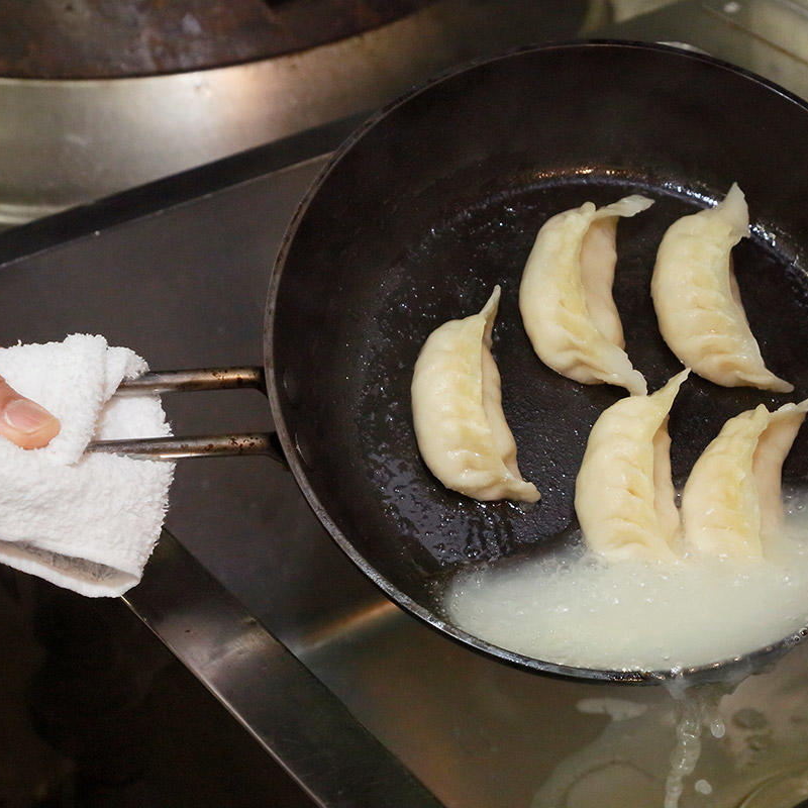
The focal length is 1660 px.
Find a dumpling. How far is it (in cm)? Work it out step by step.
Position in the image: (466, 412)
Opposite edges: (450, 320), (485, 499)
Size in pixels = sqrt((485 - 450)**2 + (499 - 320)**2) = 182 px
True size ~ 7.1 cm
Depth = focal length * true size / size in pixels = 1660 * 7.1 / 182 = 64.8 cm
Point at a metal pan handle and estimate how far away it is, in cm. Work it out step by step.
Position in the image: (195, 441)
Opposite edges: (88, 445), (275, 433)
Size in pixels = sqrt((275 - 88)**2 + (445 - 433)**2) = 187 px
True size ~ 6.6 cm
Depth = focal length * true size / size in pixels = 1660 * 6.6 / 187 = 58.6 cm
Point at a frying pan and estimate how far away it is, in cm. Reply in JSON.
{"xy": [478, 235], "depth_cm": 71.9}
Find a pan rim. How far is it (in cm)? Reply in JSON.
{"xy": [496, 649], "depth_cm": 56.8}
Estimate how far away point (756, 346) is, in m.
0.679
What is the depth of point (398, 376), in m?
0.679
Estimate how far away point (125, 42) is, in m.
0.880
